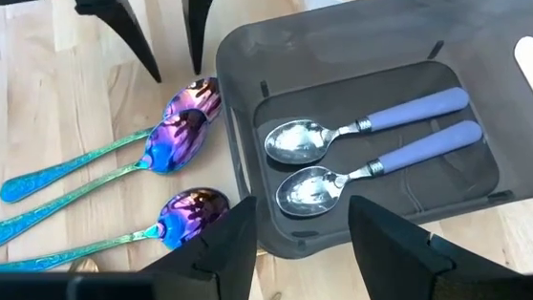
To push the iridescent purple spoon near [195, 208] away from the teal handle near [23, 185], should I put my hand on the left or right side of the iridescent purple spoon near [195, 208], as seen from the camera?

left

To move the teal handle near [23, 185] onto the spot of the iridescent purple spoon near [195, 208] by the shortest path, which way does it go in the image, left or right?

right

